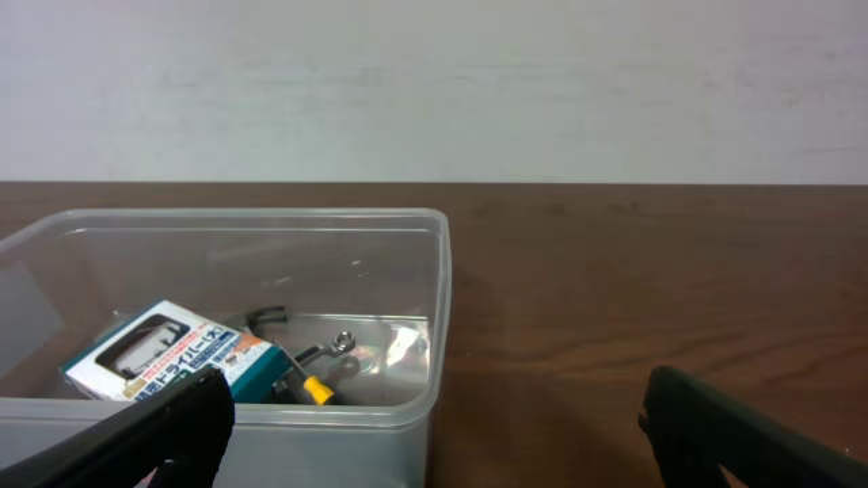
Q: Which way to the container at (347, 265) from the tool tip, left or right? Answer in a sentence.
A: In this image, the container at (347, 265) sits on the gripper's left.
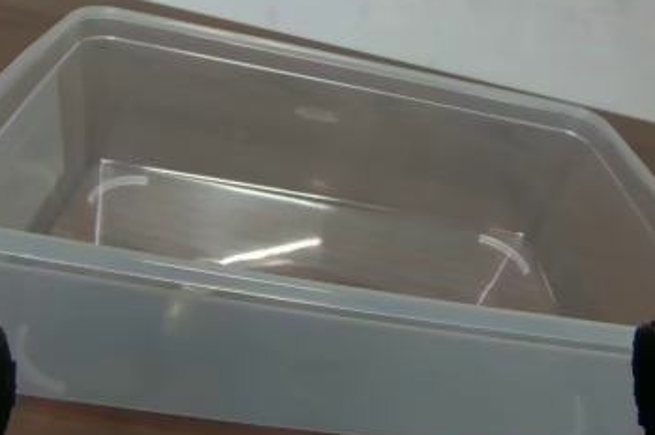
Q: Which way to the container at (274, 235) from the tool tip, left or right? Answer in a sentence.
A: In this image, the container at (274, 235) sits on the gripper's left.
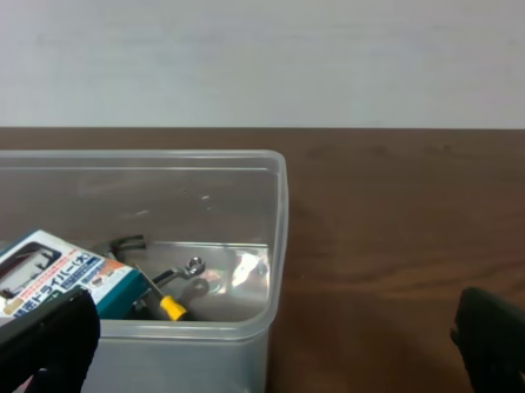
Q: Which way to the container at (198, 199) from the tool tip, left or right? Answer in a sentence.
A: In this image, the container at (198, 199) sits on the gripper's left.
